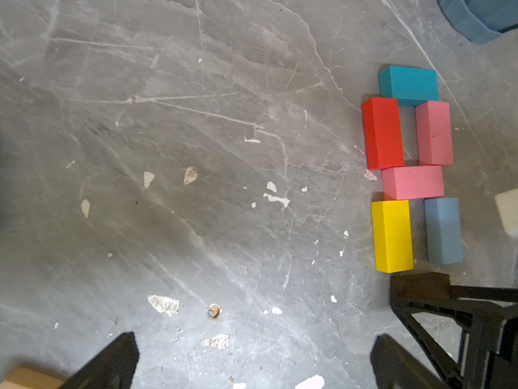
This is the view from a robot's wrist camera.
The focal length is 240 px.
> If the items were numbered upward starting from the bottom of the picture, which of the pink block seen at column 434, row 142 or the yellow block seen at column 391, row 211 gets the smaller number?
the yellow block
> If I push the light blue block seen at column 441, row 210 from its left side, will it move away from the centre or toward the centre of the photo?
away from the centre
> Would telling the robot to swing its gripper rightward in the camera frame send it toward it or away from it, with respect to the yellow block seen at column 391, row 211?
toward it
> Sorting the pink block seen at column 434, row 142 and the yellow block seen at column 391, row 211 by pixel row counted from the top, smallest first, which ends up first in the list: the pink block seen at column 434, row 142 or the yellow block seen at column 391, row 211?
the pink block
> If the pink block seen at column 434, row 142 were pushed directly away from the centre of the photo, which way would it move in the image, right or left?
right
